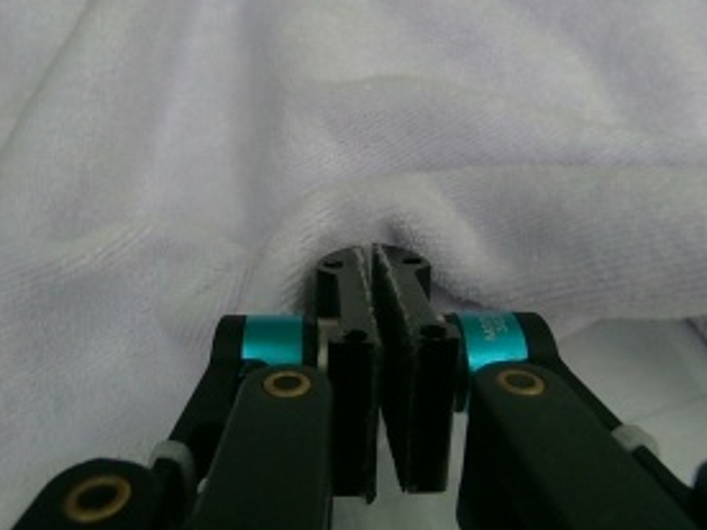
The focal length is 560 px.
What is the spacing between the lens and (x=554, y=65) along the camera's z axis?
16.6cm

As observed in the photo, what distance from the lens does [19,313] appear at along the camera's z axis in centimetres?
12.3

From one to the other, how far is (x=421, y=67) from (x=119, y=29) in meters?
0.092

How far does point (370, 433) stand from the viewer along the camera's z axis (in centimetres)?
8.3

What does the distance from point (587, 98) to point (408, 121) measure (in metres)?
0.049

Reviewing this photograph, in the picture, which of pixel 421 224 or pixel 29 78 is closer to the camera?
pixel 421 224

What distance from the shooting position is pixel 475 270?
126mm

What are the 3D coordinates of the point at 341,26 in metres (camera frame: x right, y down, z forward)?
(-0.004, -0.074, 0.174)

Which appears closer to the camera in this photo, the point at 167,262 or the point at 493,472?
the point at 493,472

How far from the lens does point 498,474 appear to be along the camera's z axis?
2.62 inches

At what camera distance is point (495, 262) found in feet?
0.424

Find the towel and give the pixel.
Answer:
(152, 160)

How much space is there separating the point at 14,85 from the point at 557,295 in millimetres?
166

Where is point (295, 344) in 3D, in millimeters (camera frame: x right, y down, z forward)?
(-10, 13, 90)

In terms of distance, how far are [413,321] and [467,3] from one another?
0.417 feet

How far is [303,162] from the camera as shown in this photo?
0.156m

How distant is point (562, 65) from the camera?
166 millimetres
